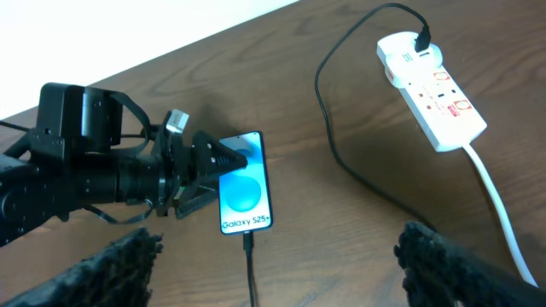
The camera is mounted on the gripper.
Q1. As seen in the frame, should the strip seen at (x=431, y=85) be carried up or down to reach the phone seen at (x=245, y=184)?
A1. Down

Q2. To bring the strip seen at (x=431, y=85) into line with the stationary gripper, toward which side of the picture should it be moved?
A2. Left

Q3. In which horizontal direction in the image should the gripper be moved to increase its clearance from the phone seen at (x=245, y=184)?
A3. Right

